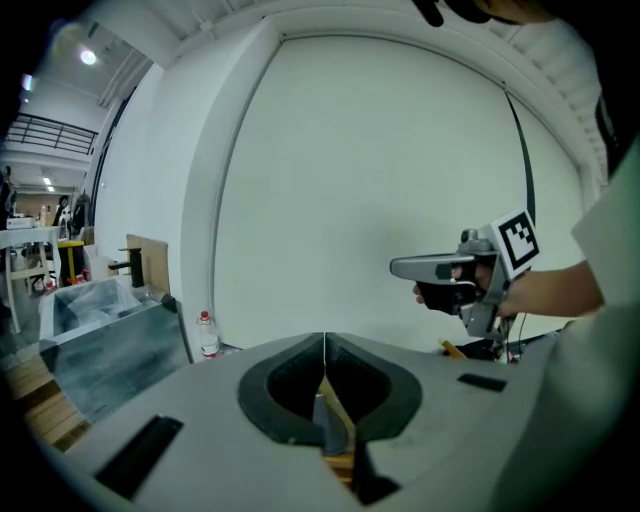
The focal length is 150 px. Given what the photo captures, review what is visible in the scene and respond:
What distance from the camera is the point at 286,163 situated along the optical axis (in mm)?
556

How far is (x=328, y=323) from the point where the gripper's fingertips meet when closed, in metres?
0.548

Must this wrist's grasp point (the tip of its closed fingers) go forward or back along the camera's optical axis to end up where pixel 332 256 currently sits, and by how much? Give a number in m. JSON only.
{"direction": "forward", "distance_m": 0.464}

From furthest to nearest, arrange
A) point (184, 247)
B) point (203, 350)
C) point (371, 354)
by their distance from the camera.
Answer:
point (203, 350) → point (184, 247) → point (371, 354)

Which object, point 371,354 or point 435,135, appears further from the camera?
point 435,135

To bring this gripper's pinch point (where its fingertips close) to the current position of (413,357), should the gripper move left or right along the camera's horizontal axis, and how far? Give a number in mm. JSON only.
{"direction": "right", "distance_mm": 38}

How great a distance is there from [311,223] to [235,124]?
2.090ft

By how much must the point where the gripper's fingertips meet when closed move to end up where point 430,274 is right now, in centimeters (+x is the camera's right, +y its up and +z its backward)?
(12.7, 2.9, -5.1)

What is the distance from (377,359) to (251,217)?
64.7cm

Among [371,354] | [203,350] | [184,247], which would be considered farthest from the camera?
[203,350]

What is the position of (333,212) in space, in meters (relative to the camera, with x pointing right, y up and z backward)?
(0.048, 0.161, -0.558)

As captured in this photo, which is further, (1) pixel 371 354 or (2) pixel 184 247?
(2) pixel 184 247

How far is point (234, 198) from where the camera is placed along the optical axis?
586mm

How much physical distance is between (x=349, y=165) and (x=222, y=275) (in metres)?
0.722

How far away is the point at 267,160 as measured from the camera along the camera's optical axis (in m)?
0.562

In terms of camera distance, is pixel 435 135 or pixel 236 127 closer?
pixel 435 135

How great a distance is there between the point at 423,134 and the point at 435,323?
87.6 centimetres

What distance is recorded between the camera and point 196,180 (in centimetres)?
45.3

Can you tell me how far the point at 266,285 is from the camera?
0.606m

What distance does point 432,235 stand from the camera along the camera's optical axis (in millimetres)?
525

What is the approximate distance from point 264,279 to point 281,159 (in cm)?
51.0

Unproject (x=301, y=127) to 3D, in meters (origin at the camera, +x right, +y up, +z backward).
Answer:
(-0.084, 0.555, -0.537)

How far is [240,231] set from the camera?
1.953 feet

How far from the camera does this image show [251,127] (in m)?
0.555

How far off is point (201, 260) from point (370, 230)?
70.8 cm

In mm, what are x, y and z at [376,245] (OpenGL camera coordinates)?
(212, 36, -554)

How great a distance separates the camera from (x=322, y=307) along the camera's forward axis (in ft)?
1.962
